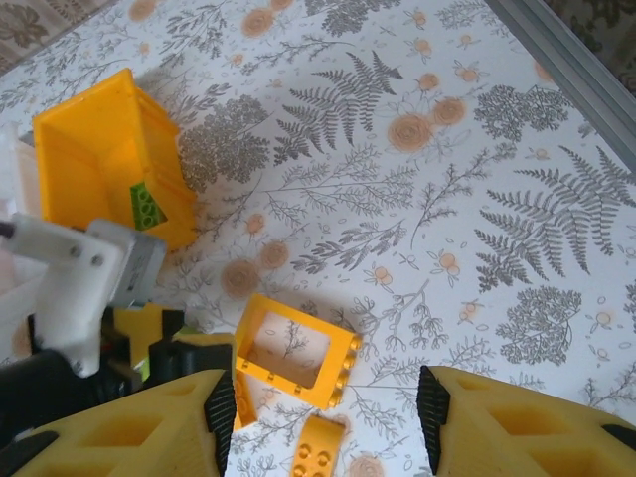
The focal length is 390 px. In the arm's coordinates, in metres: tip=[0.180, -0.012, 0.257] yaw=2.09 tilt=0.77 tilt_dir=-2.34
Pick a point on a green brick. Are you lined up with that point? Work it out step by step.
Green brick: at (149, 216)
Where the gripper would land if it went straight down: (400, 362)
Gap right in the picture ≈ -0.248 m
Gap up in the picture ≈ 0.152 m
Picture right, in the arm's axes = (cos(yaw), sin(yaw)) = (cos(2.09), sin(2.09)) = (-0.496, 0.868)
Picture up, in the arm's axes = (-sin(yaw), cos(yaw)) = (-0.868, -0.496)
Move = gap right * picture right + gap up * picture up = -0.248 * (-0.496, 0.868) + 0.152 * (-0.868, -0.496) = (-0.009, -0.291) m
New position = tip + move = (0.180, -0.012) + (-0.009, -0.291) = (0.171, -0.303) m
Distance to move = sqrt((-0.009)^2 + (-0.291)^2) = 0.291 m
Lined up (within 0.02 m)? 0.291 >= 0.02, so no
